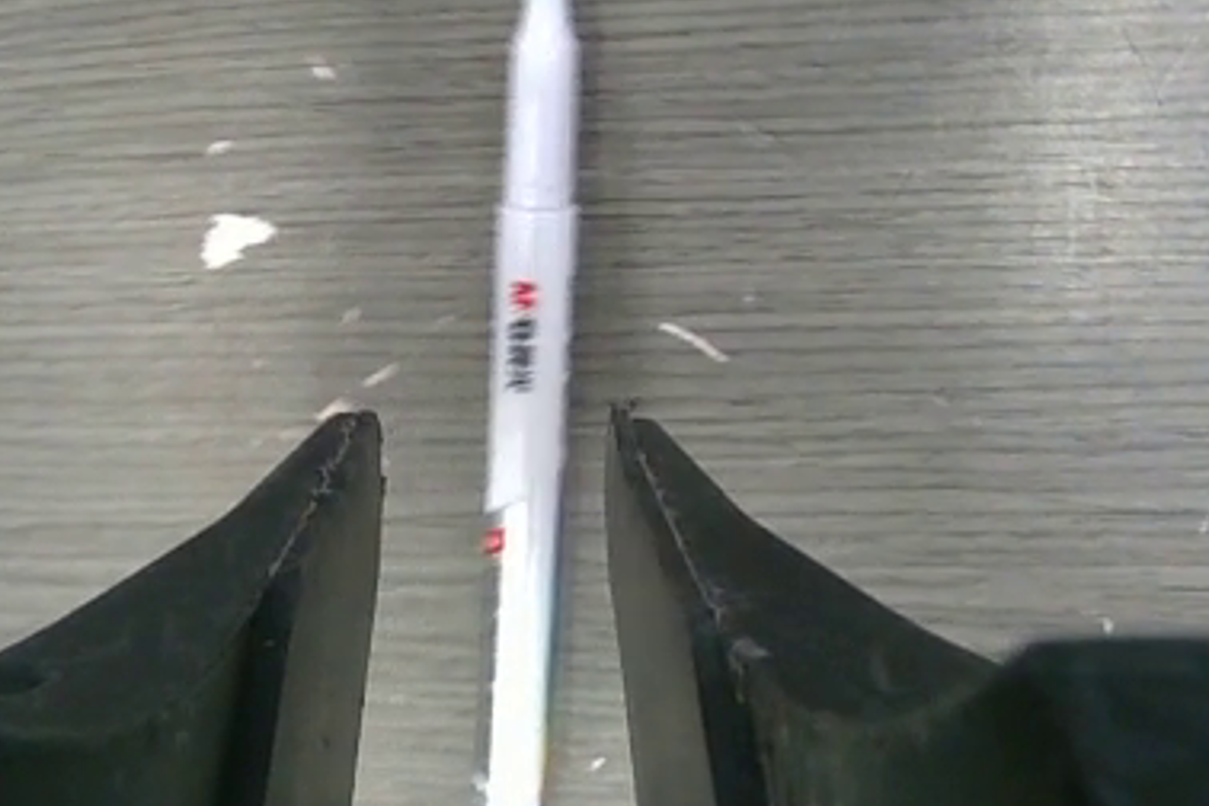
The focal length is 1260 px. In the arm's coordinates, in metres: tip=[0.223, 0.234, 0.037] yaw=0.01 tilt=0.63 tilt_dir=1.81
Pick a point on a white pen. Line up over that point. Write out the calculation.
White pen: at (535, 222)
Spot straight below the gripper: (512, 376)
Gap right in the picture ≈ 0.003 m
Gap up in the picture ≈ 0.021 m
Picture right, in the arm's axes = (cos(yaw), sin(yaw)) = (cos(0.01), sin(0.01)) = (1.000, 0.010)
Picture up, in the arm's axes = (-sin(yaw), cos(yaw)) = (-0.010, 1.000)
Move = gap right × picture right + gap up × picture up = 0.003 × (1.000, 0.010) + 0.021 × (-0.010, 1.000) = (0.003, 0.021) m
Goal = tip + move = (0.223, 0.234) + (0.003, 0.021) = (0.226, 0.255) m
Length of the move = √(0.003² + 0.021²) = 0.021 m
Lined up already (within 0.02 m)? 0.021 ≥ 0.02, so no
